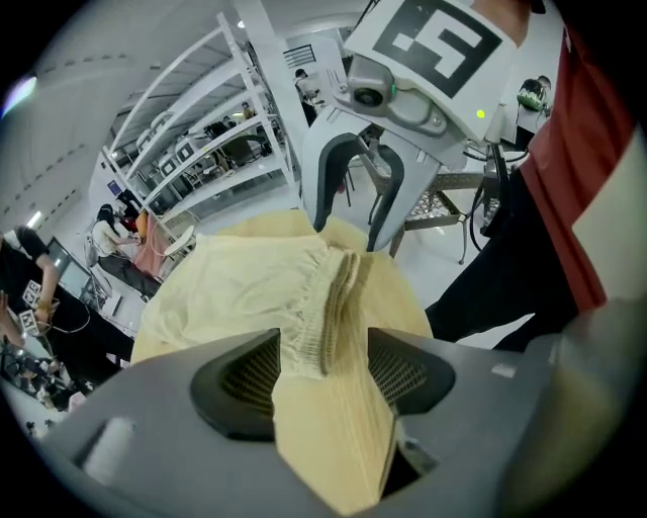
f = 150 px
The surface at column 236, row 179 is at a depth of 133.6 centimeters.
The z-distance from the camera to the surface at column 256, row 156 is 183.3 centimeters.
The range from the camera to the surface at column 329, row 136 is 9.9 centimeters.
